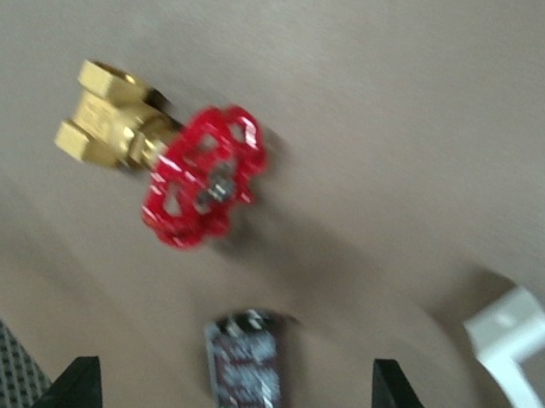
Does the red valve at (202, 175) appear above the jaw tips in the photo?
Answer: Yes.
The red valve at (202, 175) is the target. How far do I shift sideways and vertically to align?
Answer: Left 8 millimetres / up 74 millimetres.
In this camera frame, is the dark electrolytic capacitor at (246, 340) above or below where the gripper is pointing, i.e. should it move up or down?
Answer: Up.
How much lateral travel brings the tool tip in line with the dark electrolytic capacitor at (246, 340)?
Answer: Right 4 millimetres.
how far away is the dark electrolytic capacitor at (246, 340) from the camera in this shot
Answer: 166 millimetres.
